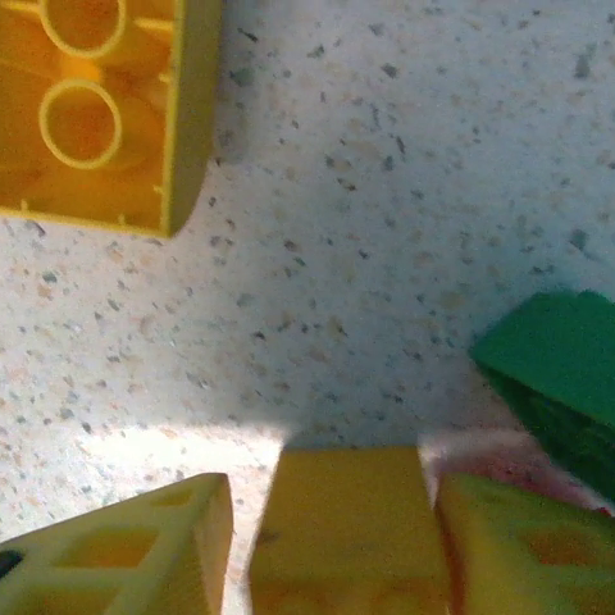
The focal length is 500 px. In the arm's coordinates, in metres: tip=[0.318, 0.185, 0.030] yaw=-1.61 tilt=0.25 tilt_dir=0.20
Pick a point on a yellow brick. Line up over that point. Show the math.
Yellow brick: at (344, 538)
Where the gripper would land: (333, 498)
Offset right in the picture ≈ 0.002 m
Offset up in the picture ≈ 0.002 m
Picture right, in the arm's axes = (cos(yaw), sin(yaw)) = (cos(-1.61), sin(-1.61)) = (-0.039, -0.999)
Picture up, in the arm's axes = (-sin(yaw), cos(yaw)) = (0.999, -0.039)
Move = offset right × picture right + offset up × picture up = 0.002 × (-0.039, -0.999) + 0.002 × (0.999, -0.039) = (0.002, -0.002) m
Goal = tip + move = (0.318, 0.185) + (0.002, -0.002) = (0.320, 0.183) m
Distance to move = √(0.002² + (-0.002)²) = 0.003 m
Lined up before moving (within 0.02 m)? 0.003 < 0.02, so yes
